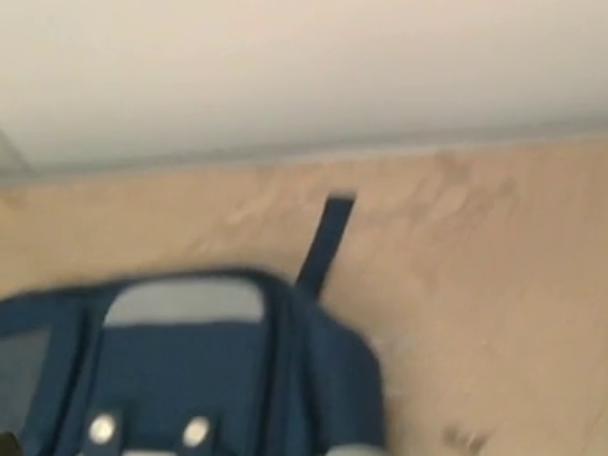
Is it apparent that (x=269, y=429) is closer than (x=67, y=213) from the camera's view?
Yes

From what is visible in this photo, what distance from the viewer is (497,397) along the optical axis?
0.459 metres

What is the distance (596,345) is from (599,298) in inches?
1.51

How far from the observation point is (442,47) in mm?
566

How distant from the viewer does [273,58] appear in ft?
2.002

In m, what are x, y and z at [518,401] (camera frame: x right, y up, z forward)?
(0.141, -0.114, 0.453)

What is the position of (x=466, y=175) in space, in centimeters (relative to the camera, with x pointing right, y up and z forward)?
(13.9, 4.5, 59.2)

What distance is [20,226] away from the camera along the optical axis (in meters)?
0.712

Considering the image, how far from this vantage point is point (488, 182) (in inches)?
22.85

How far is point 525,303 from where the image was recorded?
0.497 meters

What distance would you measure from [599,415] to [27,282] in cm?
49.4

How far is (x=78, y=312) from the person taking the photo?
0.521m

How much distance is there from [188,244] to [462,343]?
10.31 inches

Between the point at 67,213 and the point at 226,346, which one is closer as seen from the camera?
the point at 226,346

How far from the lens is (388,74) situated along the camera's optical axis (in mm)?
599

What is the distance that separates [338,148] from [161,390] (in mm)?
305

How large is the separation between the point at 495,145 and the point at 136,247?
0.332 m

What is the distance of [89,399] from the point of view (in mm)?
469

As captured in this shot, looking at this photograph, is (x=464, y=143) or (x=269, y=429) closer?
(x=269, y=429)

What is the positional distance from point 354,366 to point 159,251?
0.261 metres

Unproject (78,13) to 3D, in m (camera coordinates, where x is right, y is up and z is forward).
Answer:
(-0.190, 0.183, 0.615)
